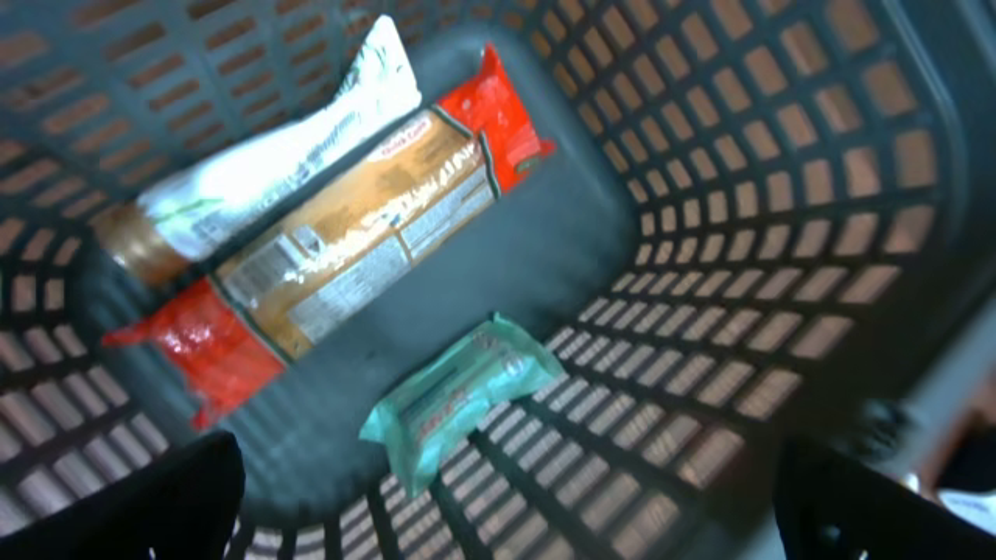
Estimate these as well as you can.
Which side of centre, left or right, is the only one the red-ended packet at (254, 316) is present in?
left

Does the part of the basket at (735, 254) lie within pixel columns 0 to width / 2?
no

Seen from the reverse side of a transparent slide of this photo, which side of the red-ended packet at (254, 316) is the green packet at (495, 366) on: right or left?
left

